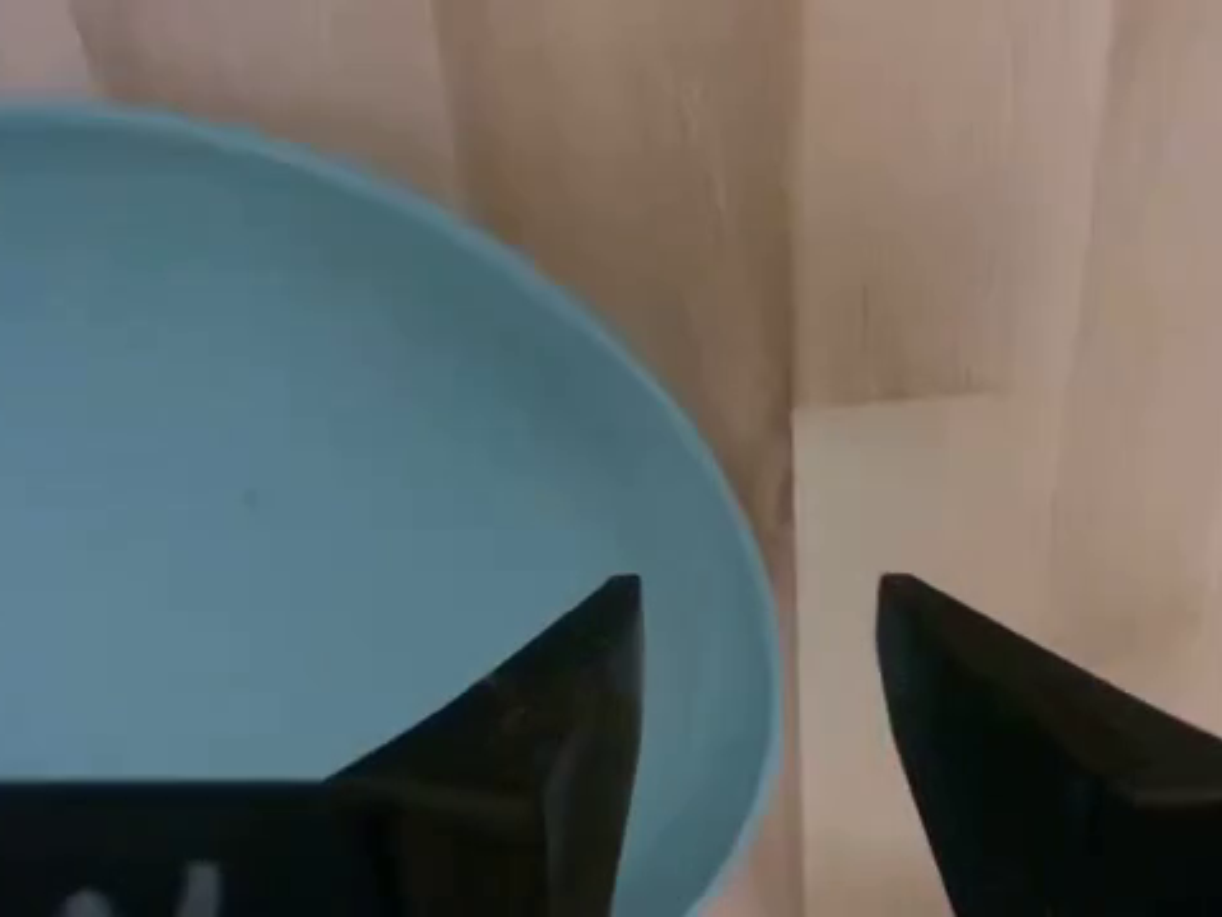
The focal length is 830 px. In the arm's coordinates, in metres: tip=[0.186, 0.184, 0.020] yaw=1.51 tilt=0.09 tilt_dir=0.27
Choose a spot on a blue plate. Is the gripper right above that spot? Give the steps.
Blue plate: at (281, 447)
Where the gripper would land: (753, 481)
Gap right in the picture ≈ -0.072 m
Gap up in the picture ≈ 0.013 m
Picture right, in the arm's axes = (cos(yaw), sin(yaw)) = (cos(1.51), sin(1.51)) = (0.061, 0.998)
Picture up, in the arm's axes = (-sin(yaw), cos(yaw)) = (-0.998, 0.061)
Move = gap right × picture right + gap up × picture up = -0.072 × (0.061, 0.998) + 0.013 × (-0.998, 0.061) = (-0.017, -0.071) m
Target = tip + move = (0.186, 0.184) + (-0.017, -0.071) = (0.169, 0.113) m
Length of the move = √((-0.017)² + (-0.071)²) = 0.073 m
Lined up (within 0.02 m)? 0.073 ≥ 0.02, so no
